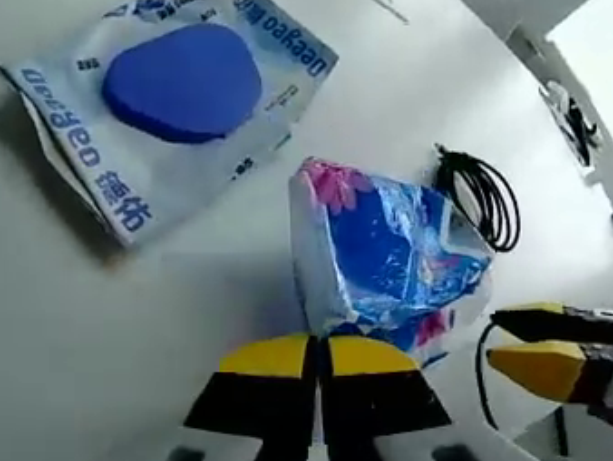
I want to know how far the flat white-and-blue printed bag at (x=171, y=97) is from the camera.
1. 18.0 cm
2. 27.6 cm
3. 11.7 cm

1. 18.0 cm

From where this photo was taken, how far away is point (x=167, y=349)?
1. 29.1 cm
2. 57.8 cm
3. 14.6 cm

3. 14.6 cm

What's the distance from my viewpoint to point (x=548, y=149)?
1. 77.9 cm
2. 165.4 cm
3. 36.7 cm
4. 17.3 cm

1. 77.9 cm

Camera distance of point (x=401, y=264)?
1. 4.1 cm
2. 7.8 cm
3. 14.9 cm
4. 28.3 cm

3. 14.9 cm

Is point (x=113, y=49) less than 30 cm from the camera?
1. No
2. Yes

2. Yes

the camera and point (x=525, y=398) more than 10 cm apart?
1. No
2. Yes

2. Yes

